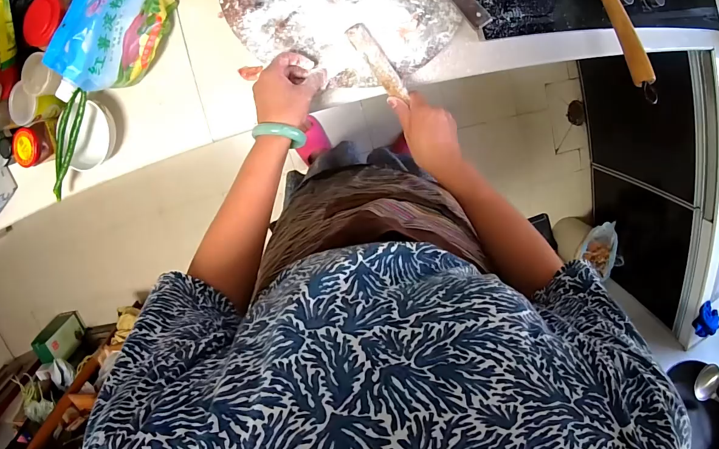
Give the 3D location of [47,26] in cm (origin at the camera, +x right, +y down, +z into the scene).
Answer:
(-42.4, -27.1, 32.2)

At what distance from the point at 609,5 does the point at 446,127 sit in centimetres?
29.4

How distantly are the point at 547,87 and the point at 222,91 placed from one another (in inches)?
53.95

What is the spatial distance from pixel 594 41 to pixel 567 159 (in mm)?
1089

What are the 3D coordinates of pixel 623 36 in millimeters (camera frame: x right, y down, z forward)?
(335, -228, 336)

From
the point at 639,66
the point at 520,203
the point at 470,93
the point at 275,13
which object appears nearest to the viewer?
the point at 639,66

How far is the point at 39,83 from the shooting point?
365 millimetres

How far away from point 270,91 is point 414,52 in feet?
0.704

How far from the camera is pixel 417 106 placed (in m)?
0.477

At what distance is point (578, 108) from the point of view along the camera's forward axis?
1404mm

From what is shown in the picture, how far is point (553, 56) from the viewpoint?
53.5cm

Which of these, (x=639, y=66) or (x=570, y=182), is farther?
(x=570, y=182)

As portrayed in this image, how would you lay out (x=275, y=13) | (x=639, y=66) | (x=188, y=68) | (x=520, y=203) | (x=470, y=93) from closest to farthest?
(x=639, y=66)
(x=275, y=13)
(x=188, y=68)
(x=470, y=93)
(x=520, y=203)

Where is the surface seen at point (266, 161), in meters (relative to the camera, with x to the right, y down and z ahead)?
(-0.103, -0.070, 0.402)

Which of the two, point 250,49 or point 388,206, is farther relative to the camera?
point 250,49

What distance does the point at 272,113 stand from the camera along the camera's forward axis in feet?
1.377

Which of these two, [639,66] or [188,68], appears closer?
[639,66]

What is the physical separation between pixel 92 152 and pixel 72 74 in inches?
8.23

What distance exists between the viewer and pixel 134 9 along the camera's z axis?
1.309 ft

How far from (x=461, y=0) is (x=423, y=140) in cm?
21.4

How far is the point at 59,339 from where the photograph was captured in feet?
4.267

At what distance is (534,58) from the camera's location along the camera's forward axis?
540 mm

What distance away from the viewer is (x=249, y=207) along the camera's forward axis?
1.281 feet
